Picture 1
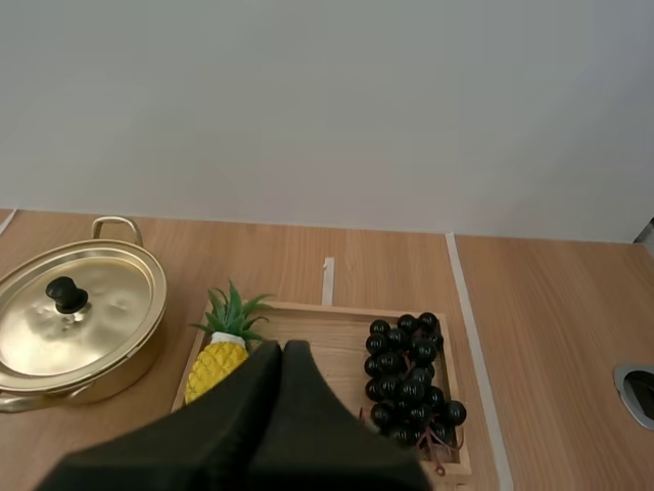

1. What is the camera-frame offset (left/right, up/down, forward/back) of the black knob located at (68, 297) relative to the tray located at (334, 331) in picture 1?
left by 236mm / up by 47mm / back by 79mm
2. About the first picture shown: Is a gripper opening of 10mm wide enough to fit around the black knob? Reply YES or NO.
NO
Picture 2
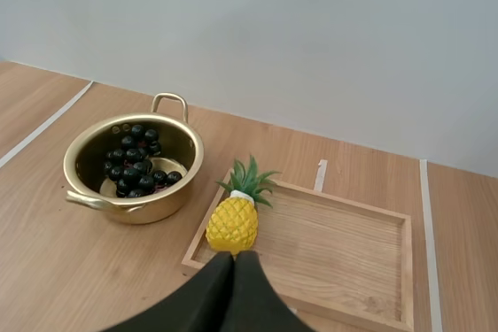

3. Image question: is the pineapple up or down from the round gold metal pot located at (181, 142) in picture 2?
down
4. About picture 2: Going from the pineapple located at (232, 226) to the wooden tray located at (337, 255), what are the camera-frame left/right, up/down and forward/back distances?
right by 123mm / down by 45mm / forward by 51mm
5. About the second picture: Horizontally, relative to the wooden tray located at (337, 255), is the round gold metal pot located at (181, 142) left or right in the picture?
left
